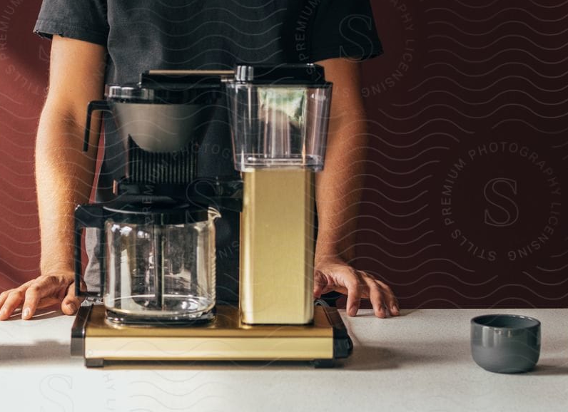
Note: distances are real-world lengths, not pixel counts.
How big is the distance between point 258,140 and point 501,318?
1.38 feet

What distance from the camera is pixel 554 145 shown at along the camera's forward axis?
3252 mm

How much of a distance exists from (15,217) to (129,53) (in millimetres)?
1087

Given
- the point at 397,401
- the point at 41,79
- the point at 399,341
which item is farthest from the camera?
the point at 41,79

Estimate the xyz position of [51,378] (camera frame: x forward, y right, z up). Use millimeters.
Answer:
(1450, -304, -223)

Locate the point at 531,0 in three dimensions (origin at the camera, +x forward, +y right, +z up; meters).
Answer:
(3.18, 0.72, 0.60)

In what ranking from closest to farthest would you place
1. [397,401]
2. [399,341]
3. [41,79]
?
[397,401]
[399,341]
[41,79]

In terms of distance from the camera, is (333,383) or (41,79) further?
(41,79)

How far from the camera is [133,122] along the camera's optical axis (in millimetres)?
1515

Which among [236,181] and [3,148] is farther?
[3,148]

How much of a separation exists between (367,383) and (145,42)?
3.75 feet

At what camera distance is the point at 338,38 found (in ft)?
7.76

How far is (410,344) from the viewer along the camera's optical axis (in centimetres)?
166

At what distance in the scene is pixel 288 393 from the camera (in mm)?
1390

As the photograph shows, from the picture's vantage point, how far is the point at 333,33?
7.77 ft

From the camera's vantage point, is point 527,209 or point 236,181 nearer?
point 236,181

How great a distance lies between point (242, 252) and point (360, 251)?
179 cm

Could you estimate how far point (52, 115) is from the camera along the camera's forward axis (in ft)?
7.47

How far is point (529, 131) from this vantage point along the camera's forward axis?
3239mm

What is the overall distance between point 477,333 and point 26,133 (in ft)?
6.66

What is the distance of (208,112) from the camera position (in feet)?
5.17

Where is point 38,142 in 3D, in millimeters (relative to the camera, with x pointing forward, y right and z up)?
(2256, -505, 132)

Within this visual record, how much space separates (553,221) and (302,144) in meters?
1.93
